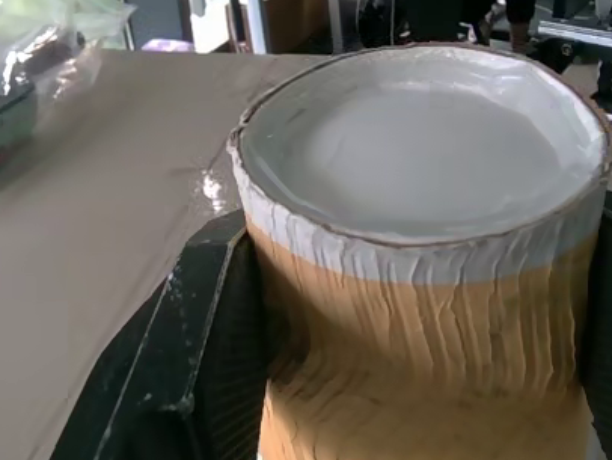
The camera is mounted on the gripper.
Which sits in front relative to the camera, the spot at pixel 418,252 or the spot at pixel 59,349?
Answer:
the spot at pixel 418,252
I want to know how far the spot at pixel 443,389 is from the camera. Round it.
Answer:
8 cm
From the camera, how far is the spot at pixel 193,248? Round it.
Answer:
8 cm
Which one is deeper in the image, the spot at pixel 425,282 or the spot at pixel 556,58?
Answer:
the spot at pixel 556,58
